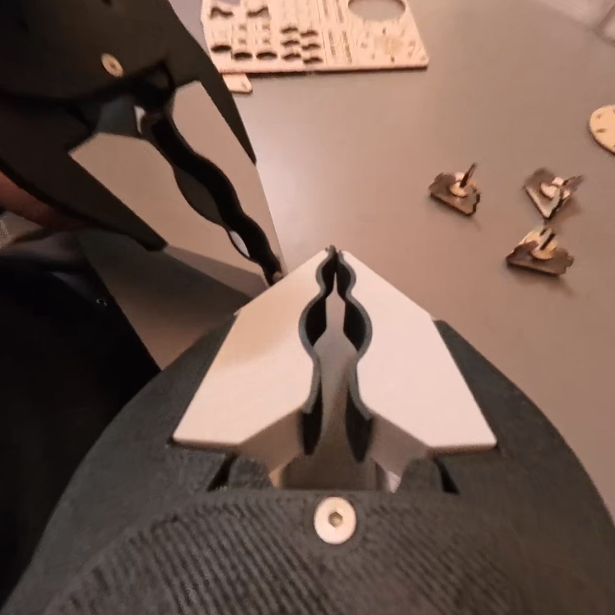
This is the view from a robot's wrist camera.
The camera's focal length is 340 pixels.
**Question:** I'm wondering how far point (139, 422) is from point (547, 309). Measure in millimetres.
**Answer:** 195

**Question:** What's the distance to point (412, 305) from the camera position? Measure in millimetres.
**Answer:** 98

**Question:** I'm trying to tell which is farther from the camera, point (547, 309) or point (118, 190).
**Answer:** point (547, 309)

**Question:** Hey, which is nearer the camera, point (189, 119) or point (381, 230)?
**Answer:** point (189, 119)

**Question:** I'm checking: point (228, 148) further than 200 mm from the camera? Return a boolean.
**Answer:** False

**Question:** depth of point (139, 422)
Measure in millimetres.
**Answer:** 73

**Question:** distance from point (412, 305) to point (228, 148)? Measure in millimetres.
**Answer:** 111

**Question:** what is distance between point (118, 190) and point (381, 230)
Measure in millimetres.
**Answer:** 136

